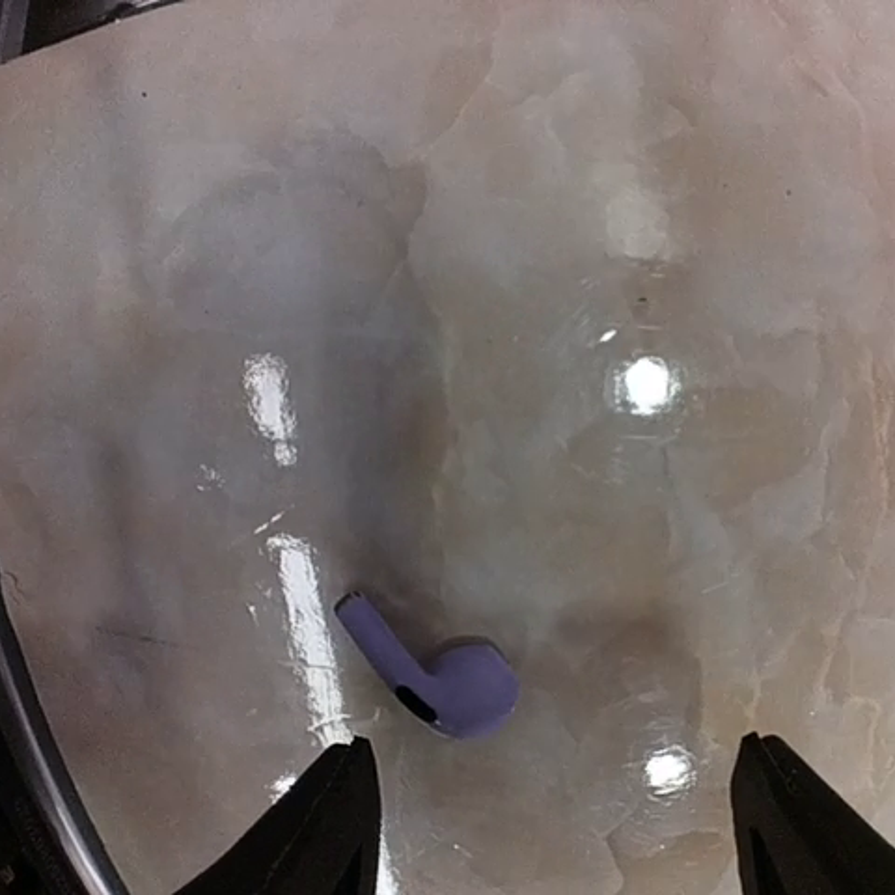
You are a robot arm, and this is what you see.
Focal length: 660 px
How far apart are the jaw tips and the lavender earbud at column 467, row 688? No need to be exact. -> 2 centimeters
